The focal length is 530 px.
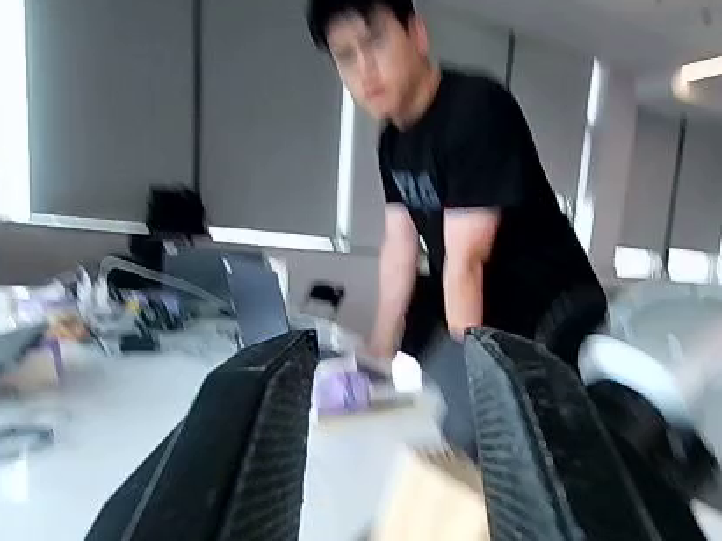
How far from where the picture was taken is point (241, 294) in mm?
1176

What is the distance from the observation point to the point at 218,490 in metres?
0.057

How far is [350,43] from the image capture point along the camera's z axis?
40.50 inches

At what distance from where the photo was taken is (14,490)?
56.5 cm

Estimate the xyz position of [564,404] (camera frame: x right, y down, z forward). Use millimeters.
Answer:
(25, 17, 65)

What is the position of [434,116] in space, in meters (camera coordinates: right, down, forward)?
(0.154, -0.317, 1.126)

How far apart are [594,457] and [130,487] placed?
0.173 feet

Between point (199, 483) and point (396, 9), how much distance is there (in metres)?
1.102

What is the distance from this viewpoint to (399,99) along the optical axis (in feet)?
3.600

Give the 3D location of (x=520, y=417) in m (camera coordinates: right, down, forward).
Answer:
(0.020, 0.018, 0.065)

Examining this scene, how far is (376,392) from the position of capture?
1.018 meters

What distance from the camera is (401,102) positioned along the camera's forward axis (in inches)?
43.74

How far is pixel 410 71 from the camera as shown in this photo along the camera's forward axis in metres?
1.075

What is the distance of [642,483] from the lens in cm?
5.6
